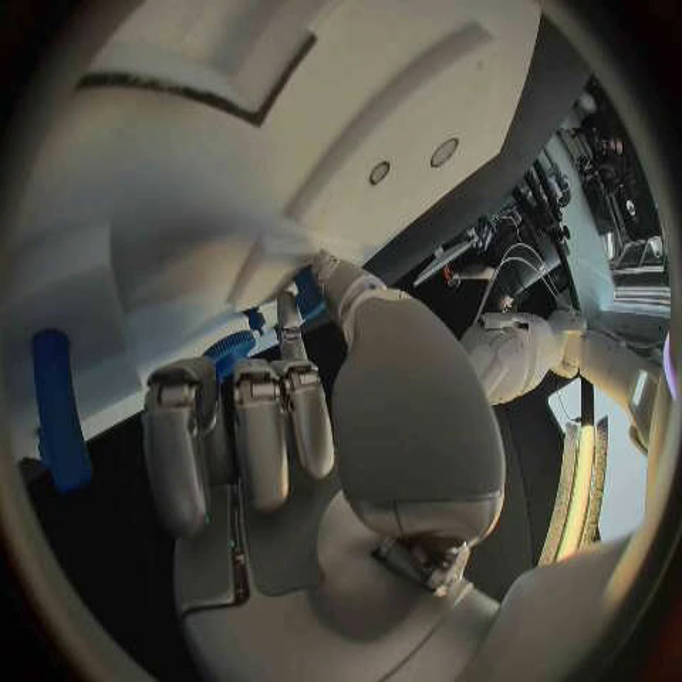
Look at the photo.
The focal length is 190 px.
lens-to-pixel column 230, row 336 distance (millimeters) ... 165
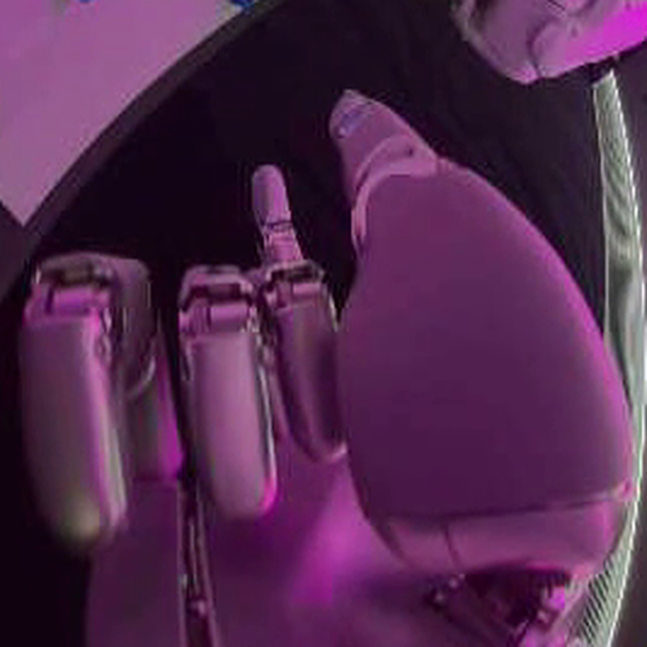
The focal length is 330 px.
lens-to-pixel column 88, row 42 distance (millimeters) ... 135
